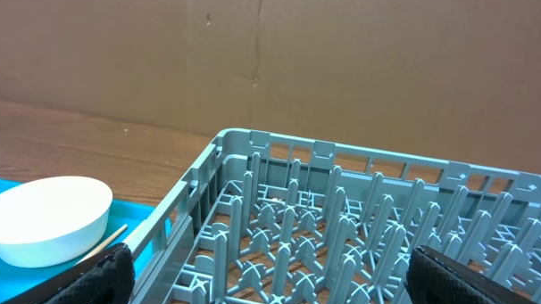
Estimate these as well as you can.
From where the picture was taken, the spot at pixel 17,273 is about 28.3 centimeters away.
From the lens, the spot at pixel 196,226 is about 34.3 centimeters away.
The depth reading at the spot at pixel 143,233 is 21.8 centimeters.
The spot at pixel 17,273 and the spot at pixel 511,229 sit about 62.5 centimeters from each other.
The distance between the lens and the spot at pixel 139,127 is 66.2 centimeters.
